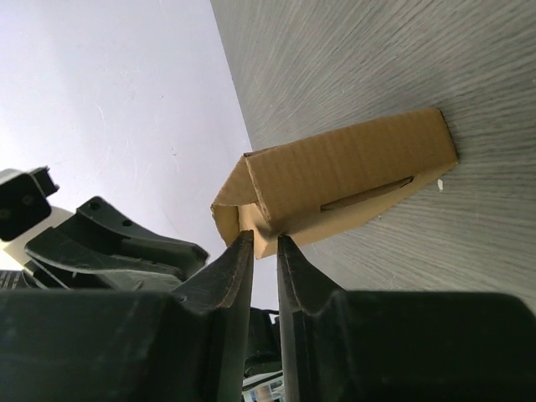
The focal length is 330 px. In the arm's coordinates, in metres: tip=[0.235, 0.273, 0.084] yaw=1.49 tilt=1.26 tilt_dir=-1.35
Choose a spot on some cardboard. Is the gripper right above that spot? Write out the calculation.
Cardboard: pixel (311, 188)
Where the gripper would land: (320, 221)
Error right in the picture ≈ 0.000 m
Error up in the picture ≈ 0.041 m
Picture right, in the arm's axes = (cos(yaw), sin(yaw)) = (cos(1.49), sin(1.49)) = (0.081, 0.997)
Picture up, in the arm's axes = (-sin(yaw), cos(yaw)) = (-0.997, 0.081)
Move = error right × picture right + error up × picture up = 0.000 × (0.081, 0.997) + 0.041 × (-0.997, 0.081) = (-0.041, 0.003) m
Goal = tip + move = (0.235, 0.273) + (-0.041, 0.003) = (0.194, 0.276) m
Distance to move = √((-0.041)² + 0.003²) = 0.041 m
Lined up (within 0.02 m)? 0.041 ≥ 0.02, so no
